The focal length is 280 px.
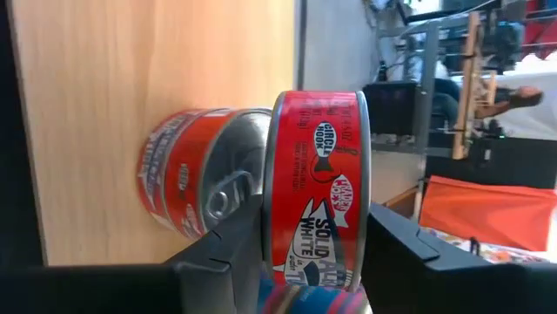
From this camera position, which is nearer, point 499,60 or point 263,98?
point 263,98

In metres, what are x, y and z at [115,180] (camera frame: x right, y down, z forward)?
(-0.098, 0.013, 0.166)

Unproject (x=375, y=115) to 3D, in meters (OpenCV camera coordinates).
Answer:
(0.854, -0.387, 2.597)

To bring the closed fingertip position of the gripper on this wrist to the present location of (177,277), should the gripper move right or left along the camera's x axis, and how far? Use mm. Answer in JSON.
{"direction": "left", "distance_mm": 23}

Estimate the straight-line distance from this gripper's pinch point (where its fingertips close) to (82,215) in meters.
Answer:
0.129

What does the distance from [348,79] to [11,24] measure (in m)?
2.523

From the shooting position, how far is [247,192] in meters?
0.150

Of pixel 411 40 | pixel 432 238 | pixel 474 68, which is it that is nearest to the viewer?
pixel 432 238

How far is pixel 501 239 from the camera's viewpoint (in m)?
3.462

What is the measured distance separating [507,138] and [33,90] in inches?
156.08

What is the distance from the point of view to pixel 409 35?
2876 mm

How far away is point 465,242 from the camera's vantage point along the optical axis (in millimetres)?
3668

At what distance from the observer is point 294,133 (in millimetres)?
94

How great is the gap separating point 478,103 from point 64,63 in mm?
3039

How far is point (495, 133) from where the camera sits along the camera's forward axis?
8.758 ft

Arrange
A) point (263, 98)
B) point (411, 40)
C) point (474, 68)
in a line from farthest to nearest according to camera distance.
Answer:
point (411, 40) → point (474, 68) → point (263, 98)

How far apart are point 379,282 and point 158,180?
0.419 feet

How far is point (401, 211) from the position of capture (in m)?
3.737

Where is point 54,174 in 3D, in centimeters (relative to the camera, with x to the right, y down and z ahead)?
(-11.6, 0.9, 14.2)

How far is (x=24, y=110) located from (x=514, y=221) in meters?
4.454

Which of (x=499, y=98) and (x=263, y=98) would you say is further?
(x=499, y=98)

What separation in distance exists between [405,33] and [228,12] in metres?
3.208

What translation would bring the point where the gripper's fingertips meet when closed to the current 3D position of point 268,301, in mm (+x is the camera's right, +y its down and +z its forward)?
(-19, 68, 61)

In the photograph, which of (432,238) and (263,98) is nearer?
(432,238)

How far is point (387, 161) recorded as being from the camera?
3.267m

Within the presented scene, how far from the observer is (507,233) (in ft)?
11.249

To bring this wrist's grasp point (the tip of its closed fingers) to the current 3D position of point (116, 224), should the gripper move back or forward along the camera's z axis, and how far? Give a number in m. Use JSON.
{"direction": "forward", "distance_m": 0.059}
